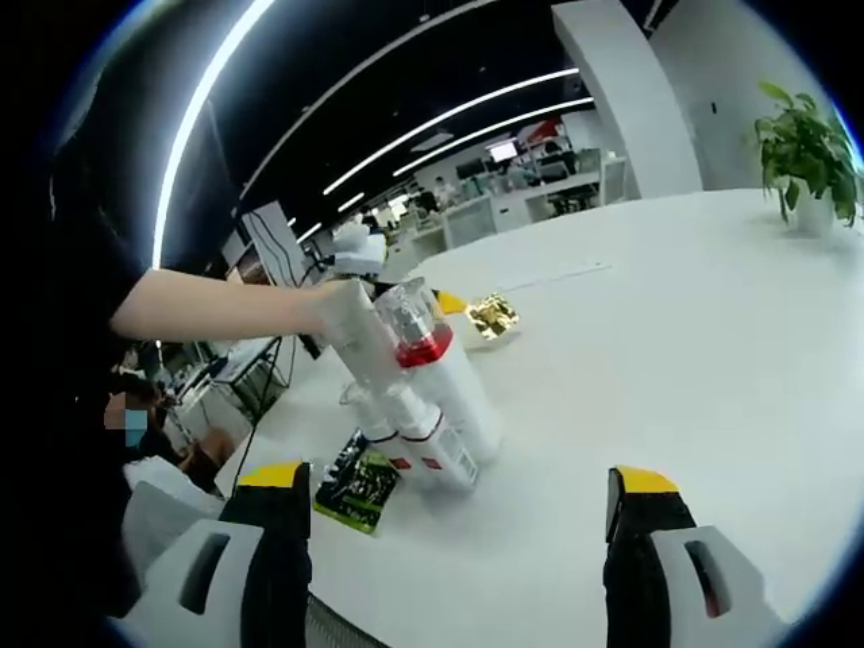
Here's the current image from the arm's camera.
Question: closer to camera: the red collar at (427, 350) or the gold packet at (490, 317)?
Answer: the red collar

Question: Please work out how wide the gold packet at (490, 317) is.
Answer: 6.0 cm

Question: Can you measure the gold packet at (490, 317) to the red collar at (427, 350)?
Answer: 22.9 cm

